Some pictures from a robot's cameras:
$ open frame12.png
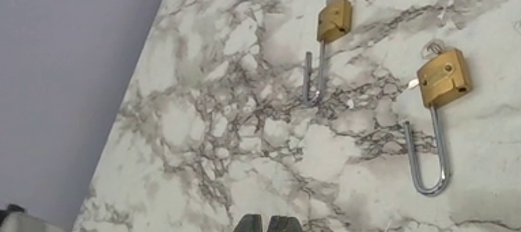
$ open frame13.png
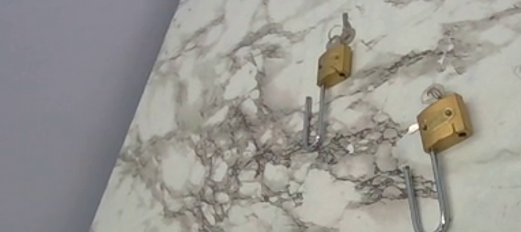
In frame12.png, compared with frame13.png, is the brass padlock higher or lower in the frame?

Higher

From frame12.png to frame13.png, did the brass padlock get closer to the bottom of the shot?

Yes

